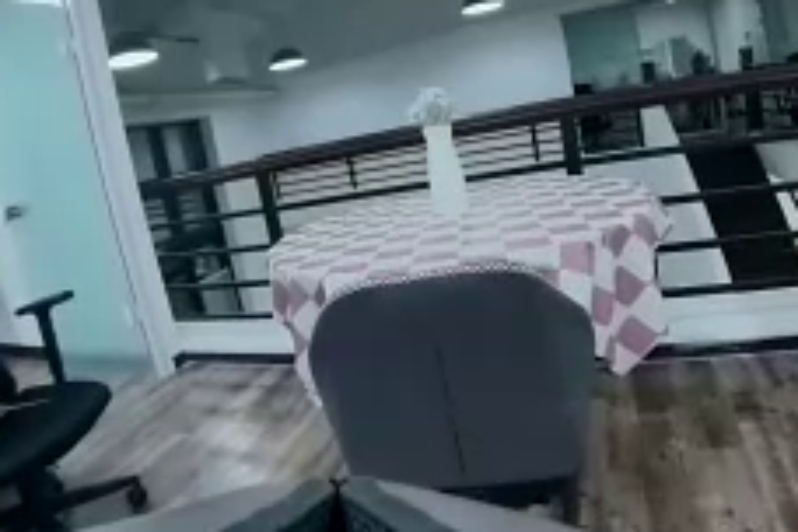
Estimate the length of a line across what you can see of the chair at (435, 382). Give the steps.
Actual size: about 40.7 cm
Edge pixels: (314, 372), (589, 396)
Apparent size = sqrt((589 - 314)^2 + (396 - 372)^2) = 276 px
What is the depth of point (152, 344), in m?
2.576
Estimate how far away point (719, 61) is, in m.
5.606
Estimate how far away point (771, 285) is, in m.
1.724
